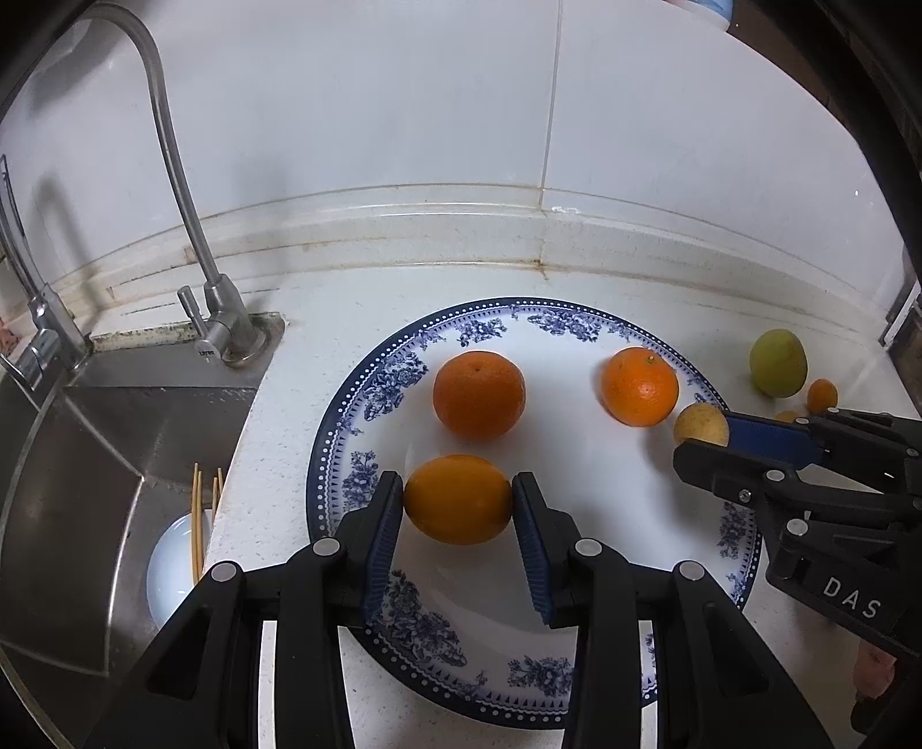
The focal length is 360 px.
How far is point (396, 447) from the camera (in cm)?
15.4
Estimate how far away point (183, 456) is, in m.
0.167
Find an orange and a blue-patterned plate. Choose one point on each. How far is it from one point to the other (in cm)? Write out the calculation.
Orange: at (457, 498), depth ≈ 10.7 cm
Blue-patterned plate: at (543, 675), depth ≈ 9.1 cm
Gap in the image plane ≈ 7.2 cm
Depth gap = 10.7 − 9.1 = 1.6 cm
Straight-line distance = √(gap in the image plane² + depth gap²) = √(7.2² + 1.6²) = 7.4 cm
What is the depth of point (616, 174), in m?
0.212
